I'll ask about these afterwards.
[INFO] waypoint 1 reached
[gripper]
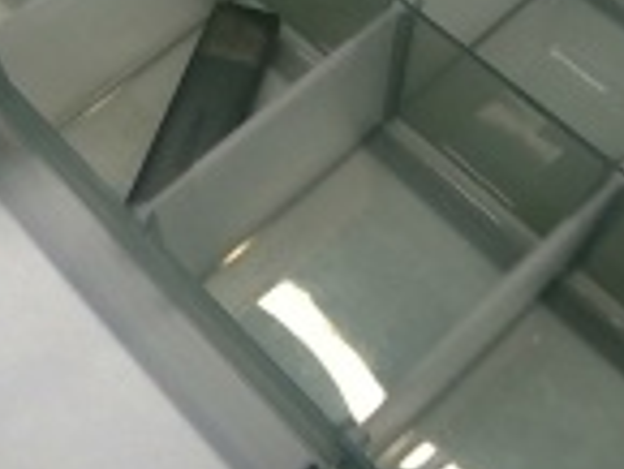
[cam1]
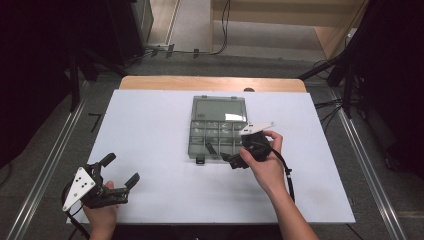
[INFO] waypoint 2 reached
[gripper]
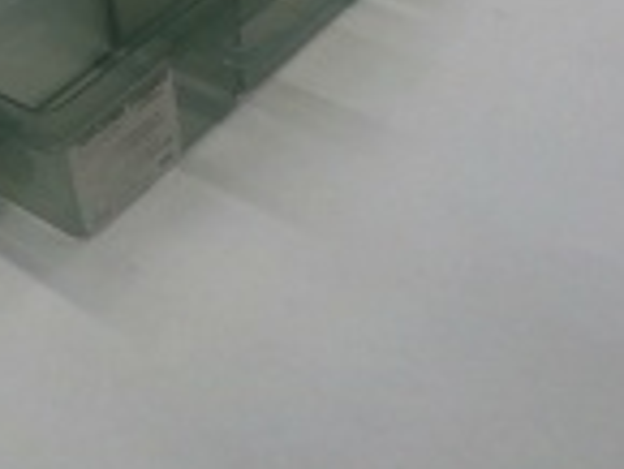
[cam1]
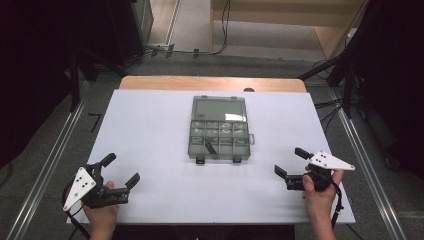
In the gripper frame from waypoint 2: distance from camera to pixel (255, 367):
19.6 cm
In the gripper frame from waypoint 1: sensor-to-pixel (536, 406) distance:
18.3 cm
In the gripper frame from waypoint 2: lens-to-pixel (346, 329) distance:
20.2 cm
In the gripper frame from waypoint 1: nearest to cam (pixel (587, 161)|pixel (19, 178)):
Pixel (587, 161)
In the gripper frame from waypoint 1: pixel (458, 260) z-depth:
19.4 cm
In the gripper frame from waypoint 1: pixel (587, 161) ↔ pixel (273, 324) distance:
6.7 cm
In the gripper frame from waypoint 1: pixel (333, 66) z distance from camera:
16.6 cm
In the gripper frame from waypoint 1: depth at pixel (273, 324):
18.8 cm
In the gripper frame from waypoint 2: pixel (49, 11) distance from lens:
23.9 cm
